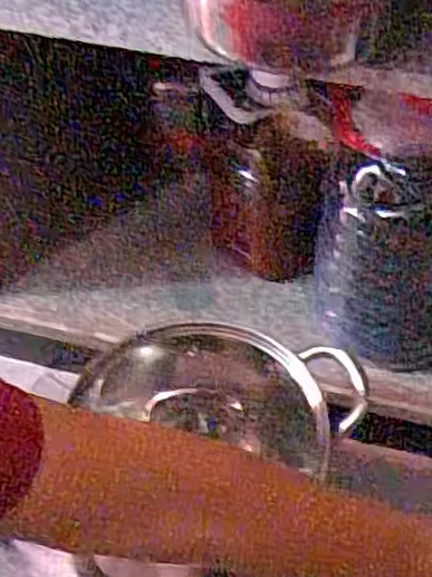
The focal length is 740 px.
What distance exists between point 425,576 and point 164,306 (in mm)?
384

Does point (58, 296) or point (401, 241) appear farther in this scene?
point (58, 296)

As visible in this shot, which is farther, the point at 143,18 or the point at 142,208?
the point at 142,208

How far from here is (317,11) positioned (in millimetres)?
447

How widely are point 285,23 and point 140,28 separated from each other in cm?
11.8

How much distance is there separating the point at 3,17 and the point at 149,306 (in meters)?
0.363

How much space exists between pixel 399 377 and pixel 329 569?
19.9 centimetres

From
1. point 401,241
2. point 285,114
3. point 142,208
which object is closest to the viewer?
point 401,241

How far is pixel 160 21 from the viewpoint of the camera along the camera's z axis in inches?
20.54

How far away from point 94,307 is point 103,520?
0.763 feet

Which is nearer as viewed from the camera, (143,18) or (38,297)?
(143,18)

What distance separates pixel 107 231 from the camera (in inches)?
32.95

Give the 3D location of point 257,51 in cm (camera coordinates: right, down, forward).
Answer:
(2.7, -15.4, 47.9)

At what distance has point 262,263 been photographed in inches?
32.79

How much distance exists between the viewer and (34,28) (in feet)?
1.780

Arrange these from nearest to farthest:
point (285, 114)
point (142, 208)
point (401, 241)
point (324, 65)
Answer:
point (324, 65)
point (401, 241)
point (285, 114)
point (142, 208)

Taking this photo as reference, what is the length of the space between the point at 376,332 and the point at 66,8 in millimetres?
412

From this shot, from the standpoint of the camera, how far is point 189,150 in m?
0.755

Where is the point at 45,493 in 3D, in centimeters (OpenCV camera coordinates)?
(-16.4, 19.8, 72.8)

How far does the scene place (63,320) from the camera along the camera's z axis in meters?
0.825

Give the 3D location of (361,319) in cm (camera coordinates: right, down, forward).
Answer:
(14.5, 3.1, 72.9)

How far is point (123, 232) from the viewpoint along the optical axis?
0.836m

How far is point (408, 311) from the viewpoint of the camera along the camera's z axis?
703 mm
